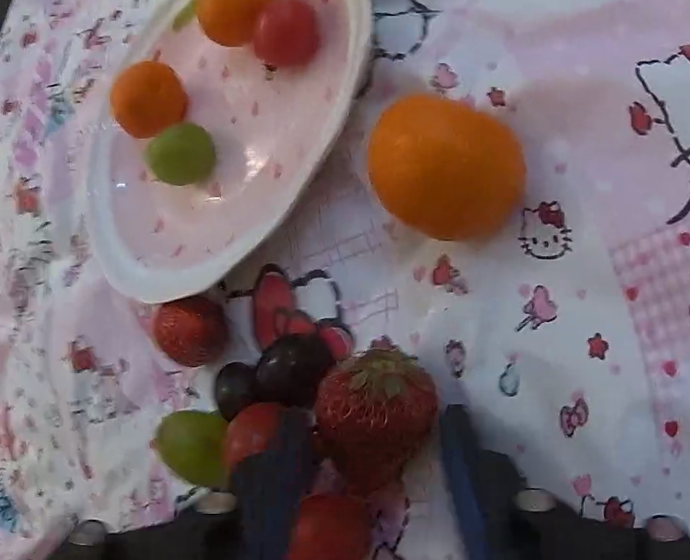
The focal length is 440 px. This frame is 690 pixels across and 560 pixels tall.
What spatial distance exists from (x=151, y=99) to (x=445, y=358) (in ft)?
0.638

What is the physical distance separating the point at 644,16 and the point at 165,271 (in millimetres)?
215

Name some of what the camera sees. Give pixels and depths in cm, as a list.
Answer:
- big strawberry [376, 415]: 10.9 cm

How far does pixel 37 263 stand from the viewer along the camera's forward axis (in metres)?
0.302

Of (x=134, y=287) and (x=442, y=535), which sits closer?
(x=442, y=535)

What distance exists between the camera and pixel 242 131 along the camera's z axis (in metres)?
0.201

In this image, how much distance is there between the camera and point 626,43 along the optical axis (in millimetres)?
100

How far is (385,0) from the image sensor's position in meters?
0.156

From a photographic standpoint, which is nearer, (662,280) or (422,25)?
(662,280)

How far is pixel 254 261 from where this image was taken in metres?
0.178

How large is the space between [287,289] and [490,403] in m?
0.087

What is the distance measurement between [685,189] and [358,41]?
114mm

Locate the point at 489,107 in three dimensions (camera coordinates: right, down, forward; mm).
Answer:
(43, -54, 124)

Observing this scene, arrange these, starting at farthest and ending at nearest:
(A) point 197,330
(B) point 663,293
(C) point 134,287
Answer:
(C) point 134,287, (A) point 197,330, (B) point 663,293

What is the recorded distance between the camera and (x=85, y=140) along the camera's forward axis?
0.886ft

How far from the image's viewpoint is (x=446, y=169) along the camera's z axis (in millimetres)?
106

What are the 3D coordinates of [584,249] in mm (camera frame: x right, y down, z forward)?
(62, -9, 105)

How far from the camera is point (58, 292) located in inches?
10.69
